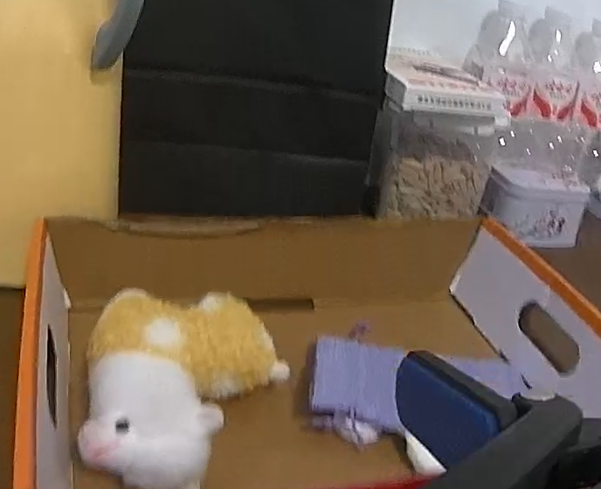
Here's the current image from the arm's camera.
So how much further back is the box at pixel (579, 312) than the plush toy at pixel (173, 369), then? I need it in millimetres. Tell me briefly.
About 75 mm.

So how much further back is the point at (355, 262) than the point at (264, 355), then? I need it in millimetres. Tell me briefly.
About 112 mm.

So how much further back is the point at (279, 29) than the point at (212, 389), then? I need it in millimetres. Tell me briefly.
About 187 mm.

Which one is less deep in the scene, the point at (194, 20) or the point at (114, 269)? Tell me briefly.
the point at (114, 269)

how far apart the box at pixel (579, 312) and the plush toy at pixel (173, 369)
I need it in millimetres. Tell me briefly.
approx 254 mm

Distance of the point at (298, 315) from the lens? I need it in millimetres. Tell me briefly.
Roughly 462 mm from the viewpoint.

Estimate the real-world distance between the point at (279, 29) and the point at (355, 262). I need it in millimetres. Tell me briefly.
208 mm

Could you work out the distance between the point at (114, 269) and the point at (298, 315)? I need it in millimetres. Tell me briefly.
Best guess: 133 mm.

